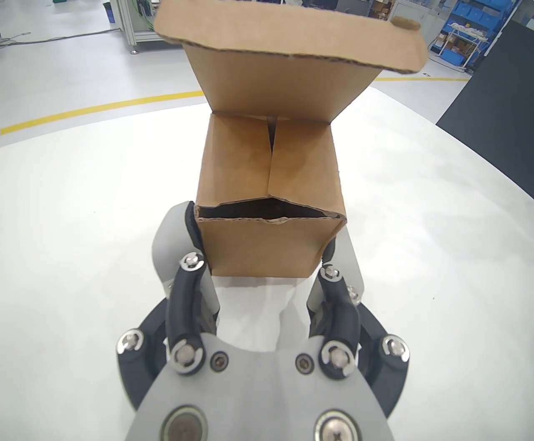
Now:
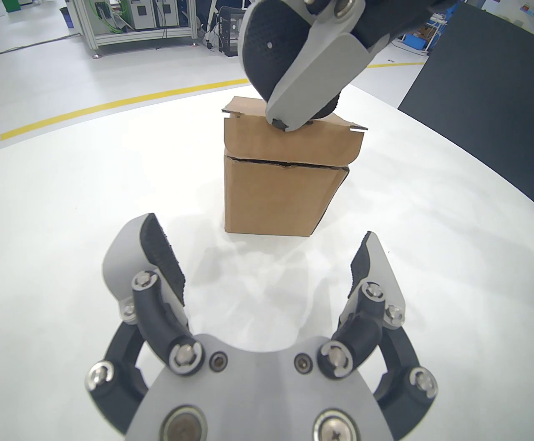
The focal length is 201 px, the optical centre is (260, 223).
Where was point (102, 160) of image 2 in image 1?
[130, 160]
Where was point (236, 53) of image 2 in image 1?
hidden
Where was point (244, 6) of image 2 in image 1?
hidden
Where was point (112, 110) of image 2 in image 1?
[144, 105]
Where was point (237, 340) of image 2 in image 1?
hidden
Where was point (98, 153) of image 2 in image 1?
[127, 152]
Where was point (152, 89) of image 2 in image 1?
[185, 88]
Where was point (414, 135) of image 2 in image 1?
[462, 158]
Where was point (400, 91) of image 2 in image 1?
[439, 107]
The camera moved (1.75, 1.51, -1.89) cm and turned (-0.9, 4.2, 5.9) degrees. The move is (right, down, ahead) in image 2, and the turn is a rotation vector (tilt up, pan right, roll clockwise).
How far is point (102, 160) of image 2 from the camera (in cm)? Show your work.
In image 1: (130, 160)
Lens distortion: too large to triangulate
Estimated depth ≈ 21.9 cm
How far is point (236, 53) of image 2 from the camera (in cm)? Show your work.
In image 1: hidden, so can't triangulate
Estimated depth ≈ 227.7 cm
